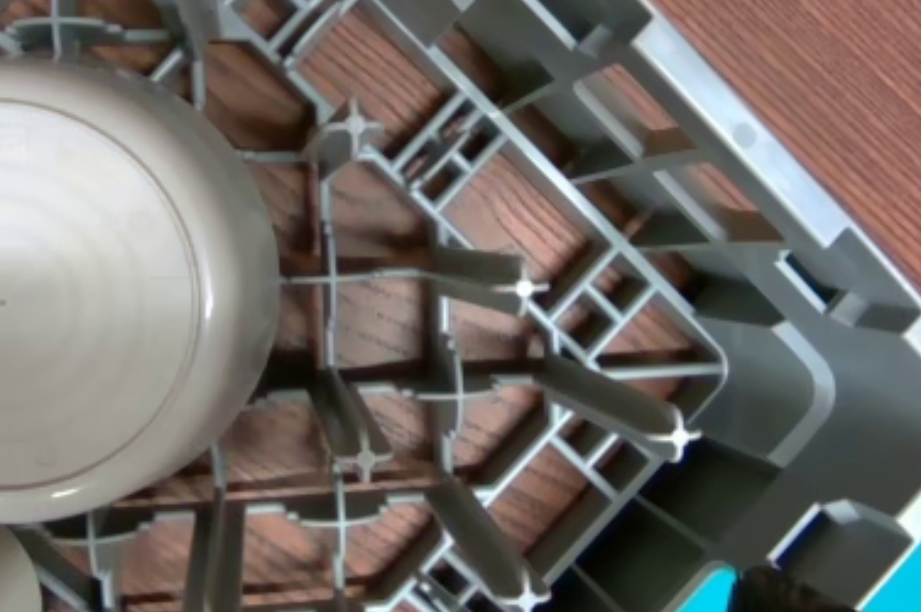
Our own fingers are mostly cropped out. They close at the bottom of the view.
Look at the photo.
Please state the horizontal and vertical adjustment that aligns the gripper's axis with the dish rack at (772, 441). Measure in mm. right 128 and down 65
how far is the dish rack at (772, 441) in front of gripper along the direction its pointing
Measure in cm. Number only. 12.6
